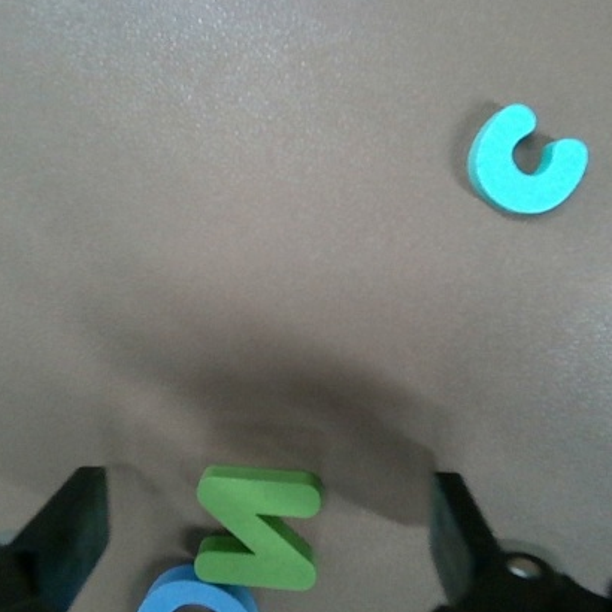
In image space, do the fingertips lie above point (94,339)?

No.

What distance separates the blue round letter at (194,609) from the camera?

It's about 16.0cm away.

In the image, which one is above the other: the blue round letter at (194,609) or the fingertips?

The fingertips appear above the blue round letter at (194,609) in the image.

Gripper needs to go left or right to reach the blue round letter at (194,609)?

Left, judging by the image.

